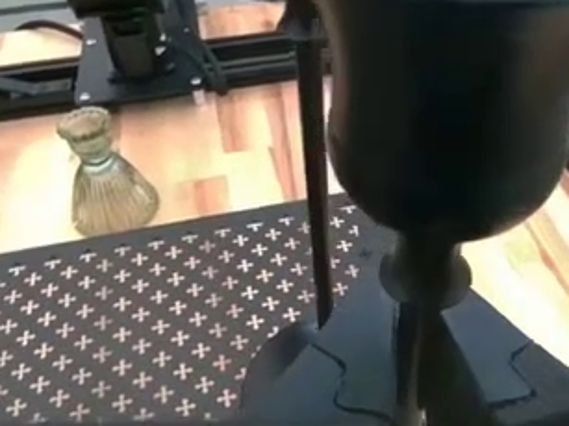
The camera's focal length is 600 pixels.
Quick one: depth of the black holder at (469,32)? 0.055 m
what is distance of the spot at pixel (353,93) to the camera 0.068 m
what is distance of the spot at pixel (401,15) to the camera 0.056 m
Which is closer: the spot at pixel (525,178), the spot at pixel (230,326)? The spot at pixel (525,178)
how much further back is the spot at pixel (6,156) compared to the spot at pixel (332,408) 0.516 m
